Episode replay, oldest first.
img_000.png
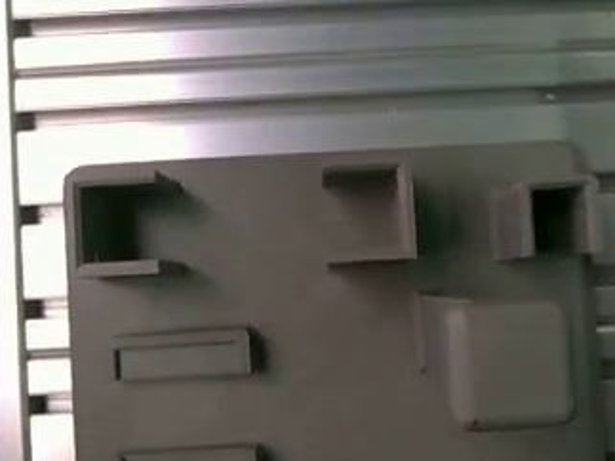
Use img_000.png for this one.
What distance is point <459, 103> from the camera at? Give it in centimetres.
32 centimetres
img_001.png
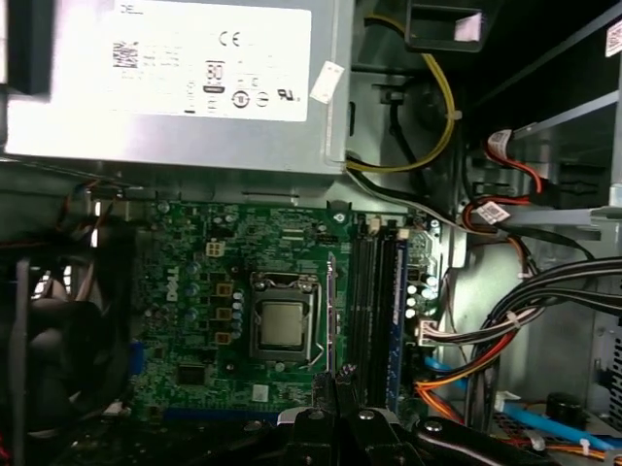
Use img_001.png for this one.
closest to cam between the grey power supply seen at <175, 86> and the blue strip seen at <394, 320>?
the grey power supply
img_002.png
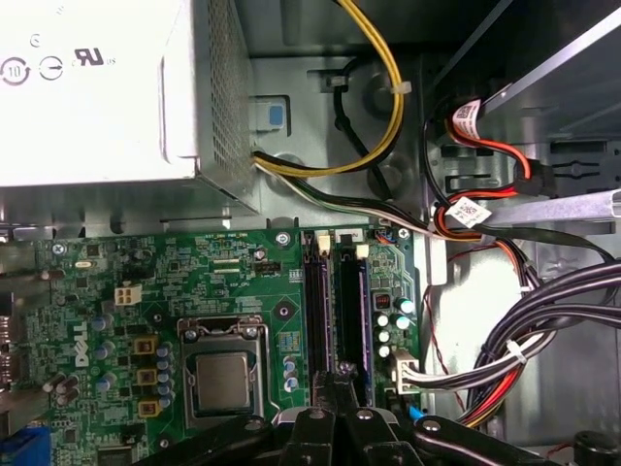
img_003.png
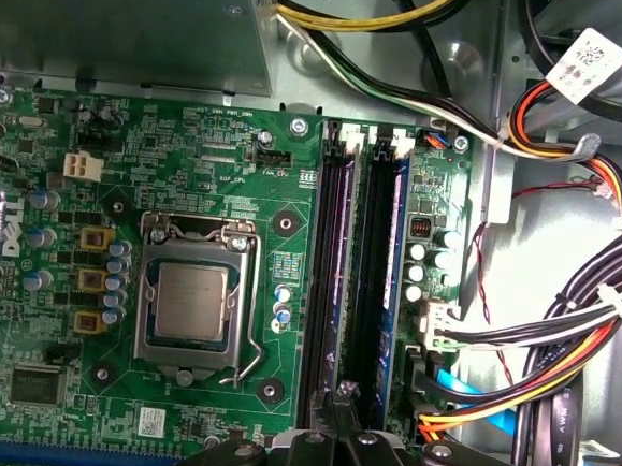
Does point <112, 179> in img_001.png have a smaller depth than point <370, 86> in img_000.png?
yep
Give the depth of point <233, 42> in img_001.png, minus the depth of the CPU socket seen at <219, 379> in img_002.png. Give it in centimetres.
-8 centimetres
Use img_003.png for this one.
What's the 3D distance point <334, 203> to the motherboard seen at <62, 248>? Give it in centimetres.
12 centimetres
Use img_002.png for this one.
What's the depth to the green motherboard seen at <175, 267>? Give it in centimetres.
23 centimetres
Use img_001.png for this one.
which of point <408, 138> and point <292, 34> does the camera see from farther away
point <408, 138>
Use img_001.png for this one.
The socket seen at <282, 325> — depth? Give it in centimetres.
29 centimetres
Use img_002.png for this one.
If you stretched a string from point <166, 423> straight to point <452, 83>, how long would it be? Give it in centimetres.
25 centimetres
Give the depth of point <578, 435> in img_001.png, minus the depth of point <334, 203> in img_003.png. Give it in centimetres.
6 centimetres
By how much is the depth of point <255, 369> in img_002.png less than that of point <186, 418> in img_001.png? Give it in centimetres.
6 centimetres
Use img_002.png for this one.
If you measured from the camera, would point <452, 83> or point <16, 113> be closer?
point <16, 113>
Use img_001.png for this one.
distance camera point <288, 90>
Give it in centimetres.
15 centimetres
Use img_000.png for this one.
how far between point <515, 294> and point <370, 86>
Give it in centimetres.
11 centimetres
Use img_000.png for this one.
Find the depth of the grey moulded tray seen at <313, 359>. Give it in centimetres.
31 centimetres
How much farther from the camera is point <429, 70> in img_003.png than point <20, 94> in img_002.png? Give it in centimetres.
12 centimetres
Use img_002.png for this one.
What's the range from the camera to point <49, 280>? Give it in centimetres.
22 centimetres
